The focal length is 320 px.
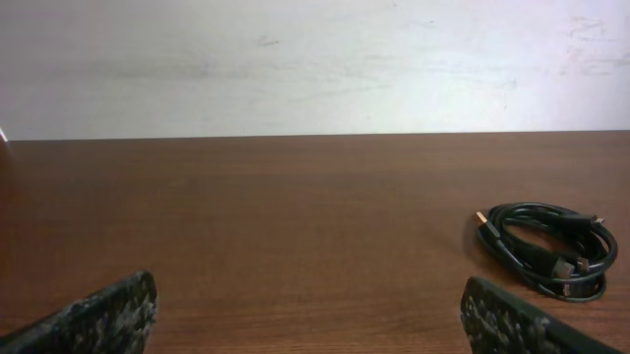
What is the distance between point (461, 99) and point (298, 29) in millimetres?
331

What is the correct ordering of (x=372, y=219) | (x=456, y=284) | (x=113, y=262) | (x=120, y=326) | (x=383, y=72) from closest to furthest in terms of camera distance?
1. (x=120, y=326)
2. (x=456, y=284)
3. (x=113, y=262)
4. (x=372, y=219)
5. (x=383, y=72)

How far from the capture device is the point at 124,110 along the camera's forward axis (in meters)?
0.594

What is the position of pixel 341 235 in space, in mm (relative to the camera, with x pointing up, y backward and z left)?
(-68, -374, -29)

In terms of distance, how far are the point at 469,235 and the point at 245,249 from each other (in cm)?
25.8

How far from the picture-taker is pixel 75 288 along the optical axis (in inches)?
12.00

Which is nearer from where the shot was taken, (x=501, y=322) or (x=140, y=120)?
(x=501, y=322)

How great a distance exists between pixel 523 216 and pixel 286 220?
283 mm

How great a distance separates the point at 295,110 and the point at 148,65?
27.0cm

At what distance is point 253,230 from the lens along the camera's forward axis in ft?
1.247

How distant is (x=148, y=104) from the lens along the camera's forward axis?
1.934 ft

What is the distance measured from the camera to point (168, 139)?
0.610m

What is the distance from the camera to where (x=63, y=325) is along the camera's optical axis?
0.061m

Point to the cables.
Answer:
(546, 250)

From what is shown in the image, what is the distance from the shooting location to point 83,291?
0.988ft

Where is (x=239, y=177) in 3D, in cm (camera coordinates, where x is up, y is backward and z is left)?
(0.0, -48.8, 11.7)

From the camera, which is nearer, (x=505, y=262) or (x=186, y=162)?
(x=505, y=262)

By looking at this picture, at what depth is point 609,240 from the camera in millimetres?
320
